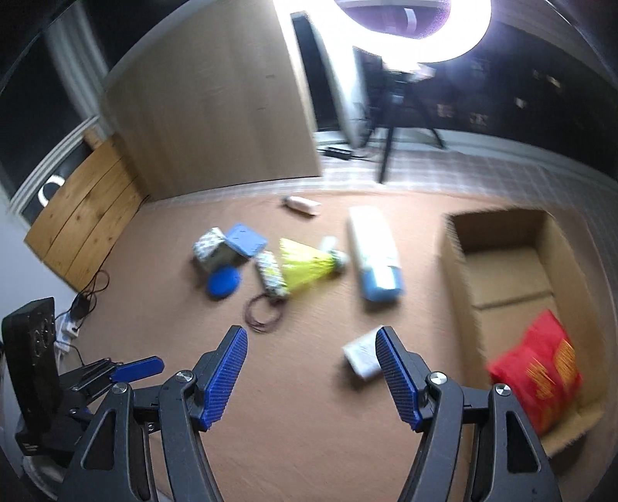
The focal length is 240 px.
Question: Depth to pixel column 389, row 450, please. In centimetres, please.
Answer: roughly 16.6 cm

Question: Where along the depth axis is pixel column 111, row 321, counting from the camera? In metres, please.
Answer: roughly 0.367 m

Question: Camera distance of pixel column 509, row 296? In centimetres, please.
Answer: roughly 20.4 cm

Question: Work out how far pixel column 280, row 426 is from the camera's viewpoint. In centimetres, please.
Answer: roughly 20.6 cm

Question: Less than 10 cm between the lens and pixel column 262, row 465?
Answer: no

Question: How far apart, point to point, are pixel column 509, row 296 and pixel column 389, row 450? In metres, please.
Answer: roughly 0.213 m

